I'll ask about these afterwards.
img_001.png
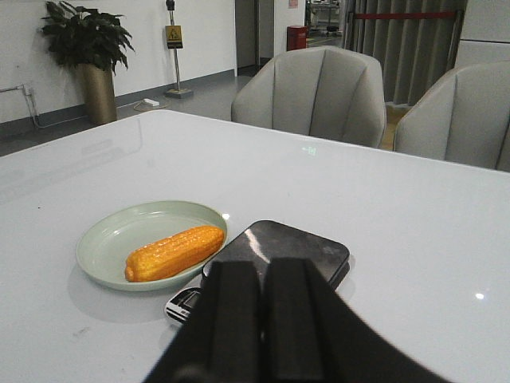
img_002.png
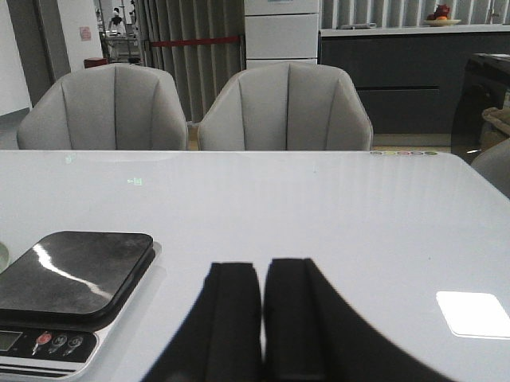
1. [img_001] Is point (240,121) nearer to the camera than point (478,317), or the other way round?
point (478,317)
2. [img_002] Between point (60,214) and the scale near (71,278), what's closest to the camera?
scale near (71,278)
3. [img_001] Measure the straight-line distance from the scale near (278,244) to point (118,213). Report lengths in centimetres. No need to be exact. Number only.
26
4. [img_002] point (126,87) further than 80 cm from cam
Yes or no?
Yes
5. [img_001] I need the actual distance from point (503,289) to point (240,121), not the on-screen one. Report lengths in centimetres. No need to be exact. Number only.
90
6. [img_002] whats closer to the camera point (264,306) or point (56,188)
point (264,306)
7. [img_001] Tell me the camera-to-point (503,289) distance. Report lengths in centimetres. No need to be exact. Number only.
47
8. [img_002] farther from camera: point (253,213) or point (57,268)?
point (253,213)
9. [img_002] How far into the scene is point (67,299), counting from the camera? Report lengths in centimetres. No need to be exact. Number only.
37
